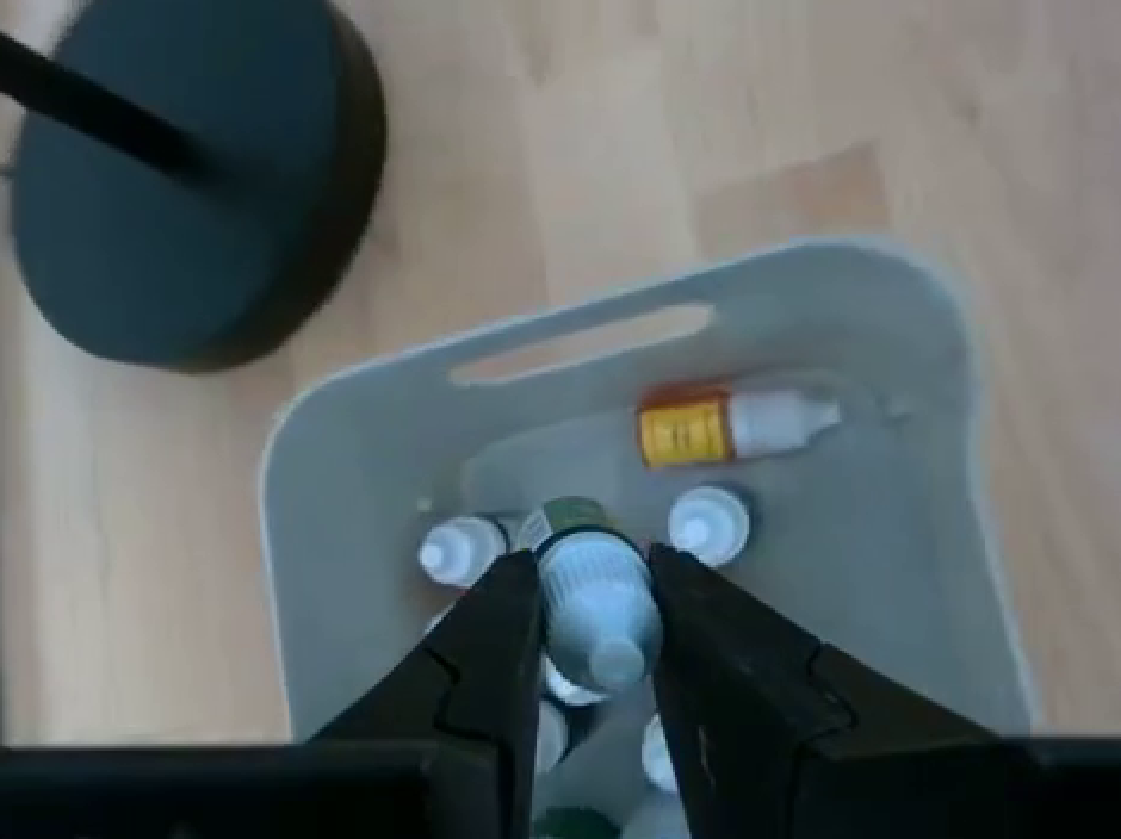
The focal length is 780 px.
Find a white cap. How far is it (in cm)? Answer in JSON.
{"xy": [707, 520], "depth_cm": 17.6}
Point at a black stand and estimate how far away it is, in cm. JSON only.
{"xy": [203, 146], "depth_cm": 24.6}
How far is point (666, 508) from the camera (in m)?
0.203
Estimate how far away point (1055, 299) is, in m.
0.177
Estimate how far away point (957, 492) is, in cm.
17.8
